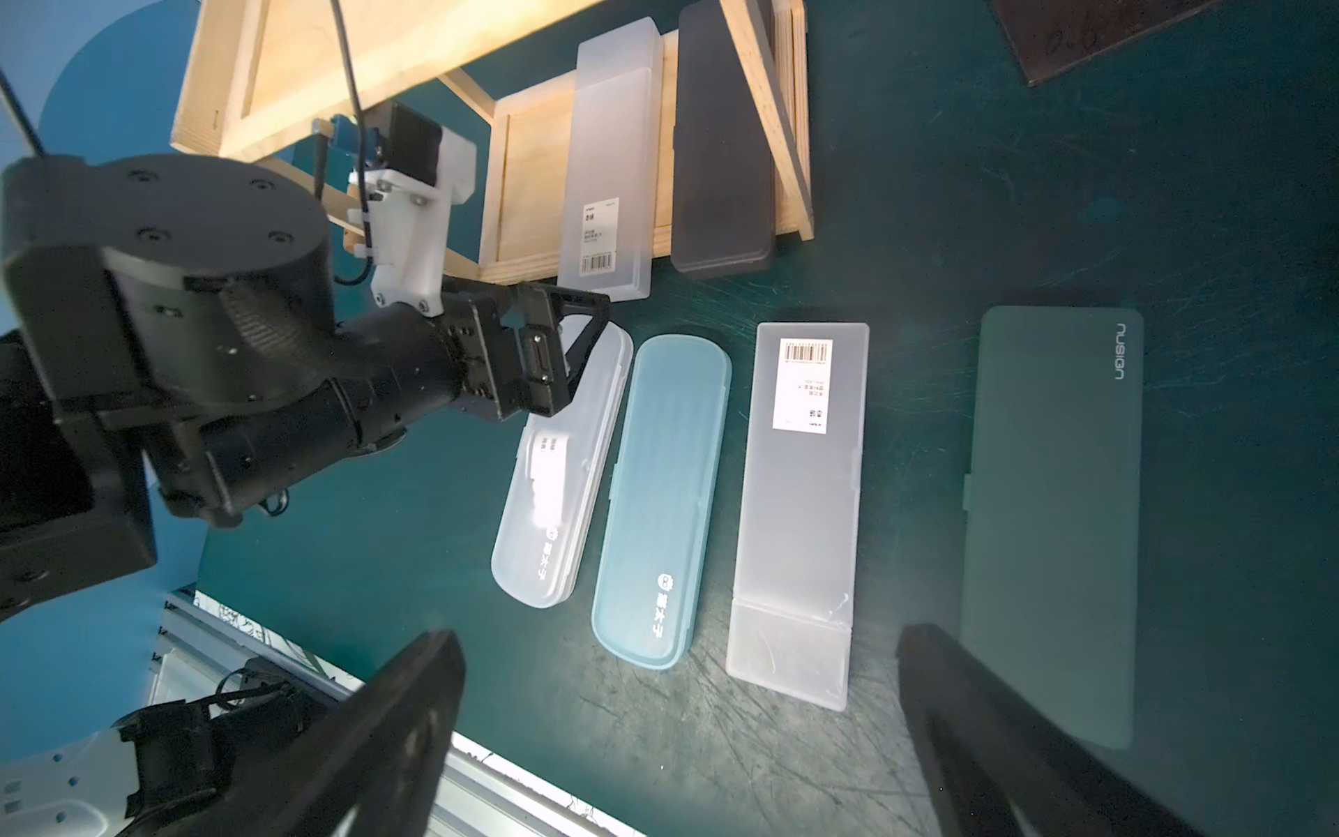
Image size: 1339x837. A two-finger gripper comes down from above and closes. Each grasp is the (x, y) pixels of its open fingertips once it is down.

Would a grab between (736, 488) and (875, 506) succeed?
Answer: Yes

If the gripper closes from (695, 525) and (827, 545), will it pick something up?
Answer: No

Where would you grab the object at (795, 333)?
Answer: [[735, 489], [877, 510]]

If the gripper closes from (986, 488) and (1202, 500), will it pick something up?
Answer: No

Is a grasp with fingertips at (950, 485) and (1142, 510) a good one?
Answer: Yes

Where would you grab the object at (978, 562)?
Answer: [[944, 495], [1149, 522]]

